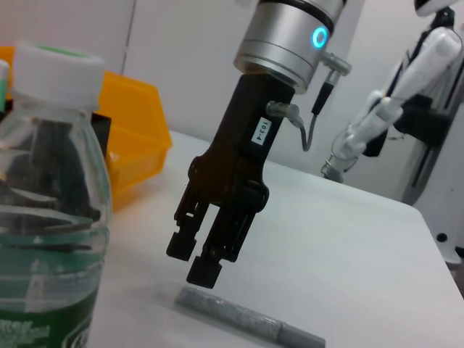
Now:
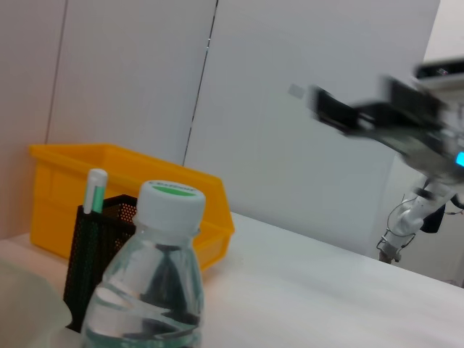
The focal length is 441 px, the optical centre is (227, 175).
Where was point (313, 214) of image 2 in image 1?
hidden
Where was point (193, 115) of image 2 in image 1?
[130, 23]
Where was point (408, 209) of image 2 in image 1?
[352, 134]
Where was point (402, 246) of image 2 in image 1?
[345, 170]
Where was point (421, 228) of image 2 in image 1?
[363, 152]
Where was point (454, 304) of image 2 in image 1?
[391, 216]
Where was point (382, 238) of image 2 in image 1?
[326, 163]
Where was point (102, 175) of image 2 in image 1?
[2, 66]
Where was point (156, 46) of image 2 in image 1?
out of view
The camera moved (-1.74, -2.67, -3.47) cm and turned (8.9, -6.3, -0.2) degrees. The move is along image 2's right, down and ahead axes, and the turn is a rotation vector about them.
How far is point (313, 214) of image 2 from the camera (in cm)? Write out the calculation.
In image 1: hidden, so can't triangulate
Depth by eye ≈ 85.6 cm
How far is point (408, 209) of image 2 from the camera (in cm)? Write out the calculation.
In image 1: (352, 134)
Lens distortion: small
Corrected for the turn = (352, 134) rotated by (-8.9, 6.3, 0.2) degrees = (406, 203)
Disparity in y = 203 - 209 = -6 px, too small to triangulate
Depth by eye ≈ 191.7 cm
